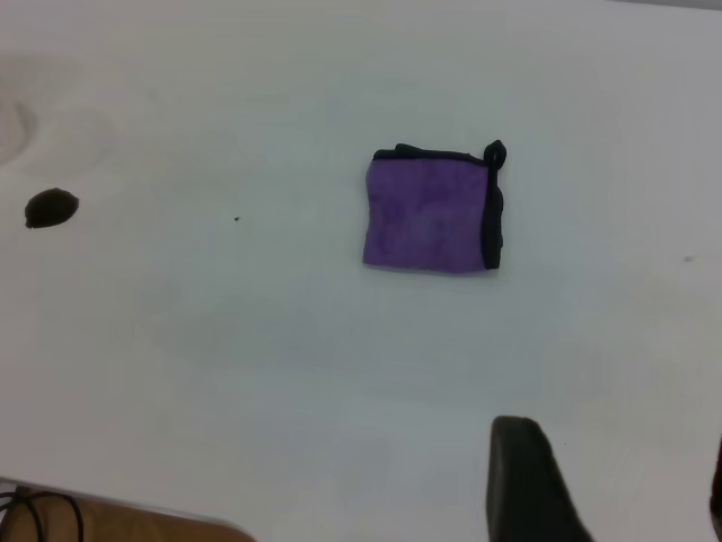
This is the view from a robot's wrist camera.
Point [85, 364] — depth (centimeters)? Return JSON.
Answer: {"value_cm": 52.2}
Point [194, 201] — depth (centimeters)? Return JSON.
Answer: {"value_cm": 60.0}
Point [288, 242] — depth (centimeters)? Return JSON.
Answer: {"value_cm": 57.3}
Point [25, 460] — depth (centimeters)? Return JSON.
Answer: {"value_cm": 48.5}
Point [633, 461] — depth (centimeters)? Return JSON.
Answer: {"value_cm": 46.6}
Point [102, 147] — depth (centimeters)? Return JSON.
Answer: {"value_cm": 63.9}
